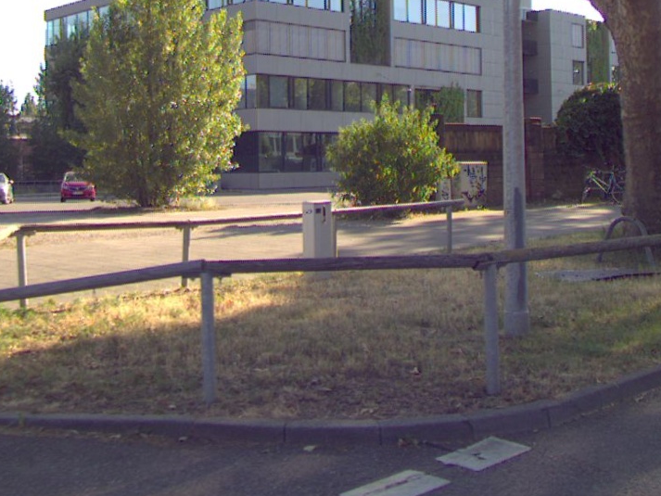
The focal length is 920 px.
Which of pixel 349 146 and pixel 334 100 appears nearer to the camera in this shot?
pixel 349 146

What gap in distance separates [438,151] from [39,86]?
5769 cm

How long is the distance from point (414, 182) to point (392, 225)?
10.8ft

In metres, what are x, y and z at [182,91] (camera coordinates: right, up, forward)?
(-5.17, 5.22, 31.31)

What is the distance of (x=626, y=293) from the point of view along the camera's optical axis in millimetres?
9076

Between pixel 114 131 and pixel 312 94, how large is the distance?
143 feet

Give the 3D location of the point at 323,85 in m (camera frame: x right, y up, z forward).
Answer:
(-0.61, 12.50, 73.09)

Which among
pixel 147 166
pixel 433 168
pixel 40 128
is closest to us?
pixel 433 168

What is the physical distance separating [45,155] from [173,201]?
3570 cm

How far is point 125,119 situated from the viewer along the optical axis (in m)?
31.9

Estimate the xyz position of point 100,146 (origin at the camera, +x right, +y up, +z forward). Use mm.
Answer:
(-8631, 3651, 33720)

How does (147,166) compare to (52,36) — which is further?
(52,36)

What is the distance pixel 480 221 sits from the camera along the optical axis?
19.7 metres

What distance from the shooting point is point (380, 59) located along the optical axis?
74473 millimetres

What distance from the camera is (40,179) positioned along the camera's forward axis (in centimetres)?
6646

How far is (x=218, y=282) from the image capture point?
1028cm

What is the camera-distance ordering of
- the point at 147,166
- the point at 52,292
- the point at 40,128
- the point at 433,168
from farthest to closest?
1. the point at 40,128
2. the point at 147,166
3. the point at 433,168
4. the point at 52,292

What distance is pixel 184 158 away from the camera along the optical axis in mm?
33977

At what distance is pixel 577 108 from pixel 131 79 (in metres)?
14.9

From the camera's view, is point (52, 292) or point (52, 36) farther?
point (52, 36)

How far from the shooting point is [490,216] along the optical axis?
20.8 m

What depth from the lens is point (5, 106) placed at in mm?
63502

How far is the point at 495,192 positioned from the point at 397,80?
168 feet
